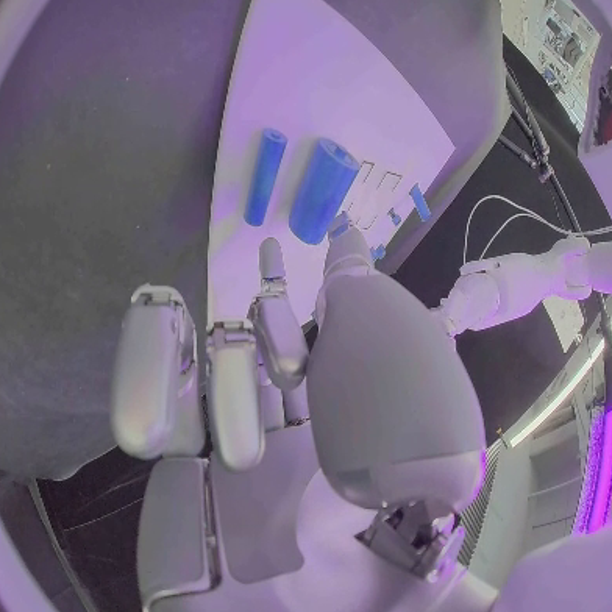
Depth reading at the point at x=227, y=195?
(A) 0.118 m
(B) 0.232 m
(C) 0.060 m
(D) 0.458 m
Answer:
A
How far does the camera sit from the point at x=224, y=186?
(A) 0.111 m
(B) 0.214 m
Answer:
A
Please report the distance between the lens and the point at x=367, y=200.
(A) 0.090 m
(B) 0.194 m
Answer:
B
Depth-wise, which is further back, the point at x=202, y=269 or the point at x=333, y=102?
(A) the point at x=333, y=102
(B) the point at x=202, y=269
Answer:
B
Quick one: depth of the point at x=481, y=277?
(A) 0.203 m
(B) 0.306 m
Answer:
B
